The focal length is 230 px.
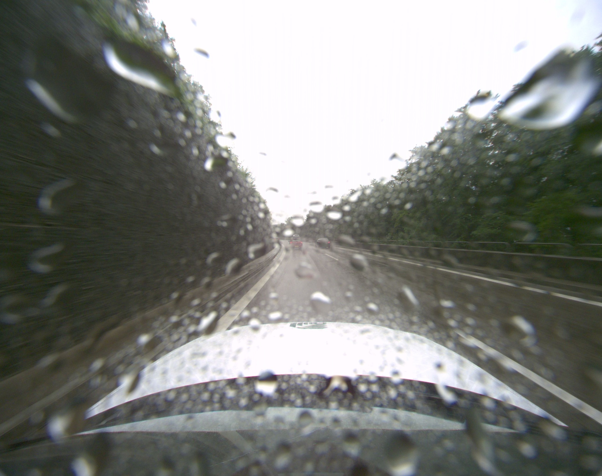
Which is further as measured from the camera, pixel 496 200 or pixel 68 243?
pixel 496 200

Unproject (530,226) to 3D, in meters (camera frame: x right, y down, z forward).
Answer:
(13.68, -0.64, 13.66)

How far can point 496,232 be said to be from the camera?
1958 centimetres

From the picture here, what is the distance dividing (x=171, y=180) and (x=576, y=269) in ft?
40.1

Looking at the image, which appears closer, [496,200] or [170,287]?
[170,287]

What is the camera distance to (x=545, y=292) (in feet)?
19.8

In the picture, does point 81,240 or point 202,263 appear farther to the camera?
point 202,263

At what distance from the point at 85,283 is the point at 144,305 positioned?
1141mm

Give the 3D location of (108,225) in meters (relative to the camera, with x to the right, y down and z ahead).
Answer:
(-3.49, -0.20, 3.99)

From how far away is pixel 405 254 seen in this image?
57.1 ft

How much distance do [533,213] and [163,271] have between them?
63.2 ft

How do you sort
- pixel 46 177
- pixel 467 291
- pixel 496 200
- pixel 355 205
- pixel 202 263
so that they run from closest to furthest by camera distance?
pixel 46 177
pixel 467 291
pixel 202 263
pixel 496 200
pixel 355 205

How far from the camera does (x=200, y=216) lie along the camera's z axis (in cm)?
788

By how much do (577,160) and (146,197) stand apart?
21712 mm

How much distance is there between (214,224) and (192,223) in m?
1.72

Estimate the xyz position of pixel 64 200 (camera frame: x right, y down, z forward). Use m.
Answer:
(-3.55, -0.52, 3.32)

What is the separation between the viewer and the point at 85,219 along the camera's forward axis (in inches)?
140

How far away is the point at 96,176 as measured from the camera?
13.0ft

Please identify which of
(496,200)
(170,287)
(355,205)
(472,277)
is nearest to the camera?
(170,287)

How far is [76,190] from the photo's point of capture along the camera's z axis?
354 cm

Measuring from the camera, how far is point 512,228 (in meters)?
18.7

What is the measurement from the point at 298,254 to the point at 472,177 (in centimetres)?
2192

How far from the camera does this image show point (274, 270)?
35.0 feet
